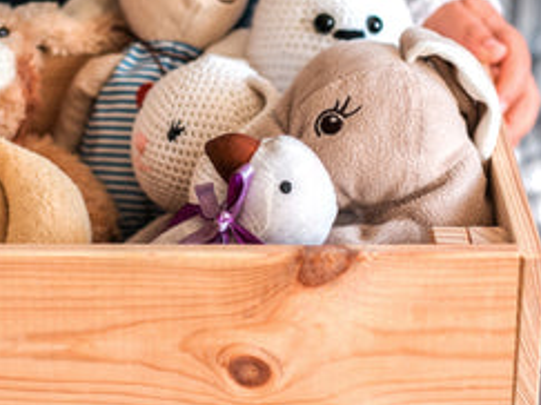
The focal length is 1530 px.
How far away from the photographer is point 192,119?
807 mm

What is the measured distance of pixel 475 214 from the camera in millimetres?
765

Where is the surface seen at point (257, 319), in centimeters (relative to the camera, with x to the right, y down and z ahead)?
(-1, 5, 68)

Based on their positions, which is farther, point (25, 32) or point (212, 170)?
point (25, 32)

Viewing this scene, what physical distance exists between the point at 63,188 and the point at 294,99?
13cm

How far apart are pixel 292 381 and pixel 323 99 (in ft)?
0.50

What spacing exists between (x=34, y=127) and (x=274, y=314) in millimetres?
288

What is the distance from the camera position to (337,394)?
2.31 feet

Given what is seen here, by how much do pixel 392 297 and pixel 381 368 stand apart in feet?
0.13

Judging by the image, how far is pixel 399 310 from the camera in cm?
68

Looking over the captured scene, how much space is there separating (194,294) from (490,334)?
0.44 ft

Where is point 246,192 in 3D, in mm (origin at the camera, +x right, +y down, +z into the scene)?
(-12, -5, 708)

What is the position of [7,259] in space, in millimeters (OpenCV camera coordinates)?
(-114, 25, 654)

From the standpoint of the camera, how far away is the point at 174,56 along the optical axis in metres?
0.89

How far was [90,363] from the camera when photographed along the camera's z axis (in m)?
0.69

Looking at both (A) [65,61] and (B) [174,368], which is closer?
(B) [174,368]

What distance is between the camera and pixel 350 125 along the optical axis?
76cm

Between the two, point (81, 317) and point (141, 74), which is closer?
point (81, 317)

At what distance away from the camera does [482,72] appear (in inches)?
31.2

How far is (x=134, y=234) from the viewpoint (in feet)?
2.78

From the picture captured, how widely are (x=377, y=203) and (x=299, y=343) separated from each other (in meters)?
0.11
